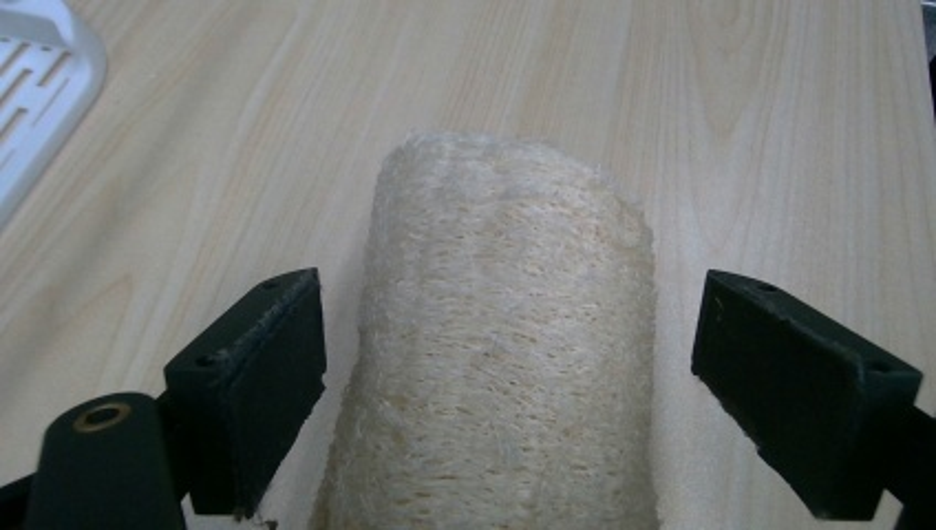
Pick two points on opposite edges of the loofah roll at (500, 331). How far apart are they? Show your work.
Actual span ≈ 5.1 cm
Edge pixels: (360, 330), (651, 333)
Apparent span = √((651 − 360)² + (333 − 330)²) = 291 px
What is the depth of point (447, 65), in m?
0.17
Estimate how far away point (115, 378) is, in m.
0.13
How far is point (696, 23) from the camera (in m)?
0.18
